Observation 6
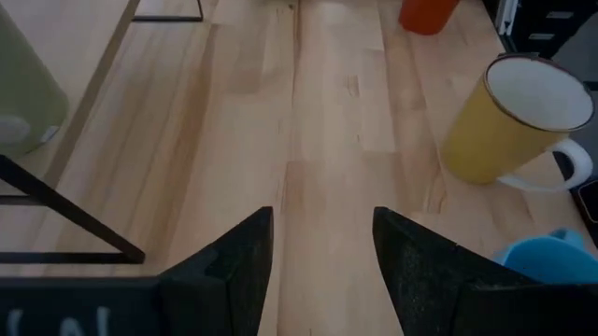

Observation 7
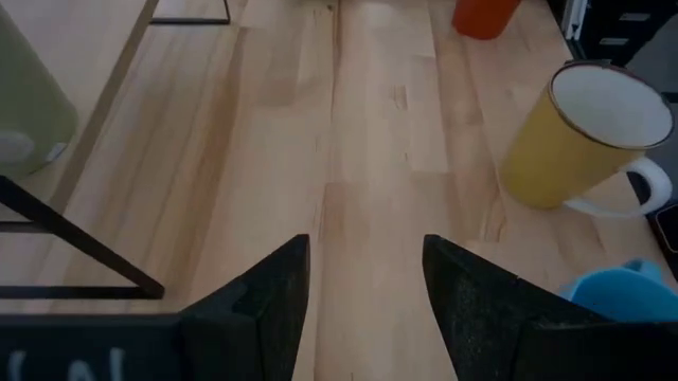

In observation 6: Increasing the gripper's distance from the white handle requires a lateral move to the left.
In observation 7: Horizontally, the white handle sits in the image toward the right.
